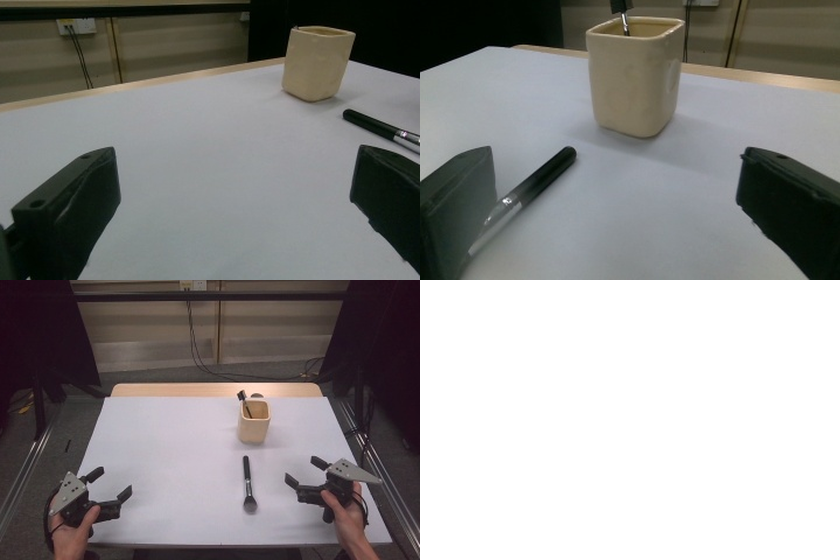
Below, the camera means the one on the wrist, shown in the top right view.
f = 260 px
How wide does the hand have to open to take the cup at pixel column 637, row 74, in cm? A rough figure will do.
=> 9
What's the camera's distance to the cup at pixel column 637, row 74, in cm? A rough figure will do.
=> 23
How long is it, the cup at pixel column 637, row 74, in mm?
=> 132
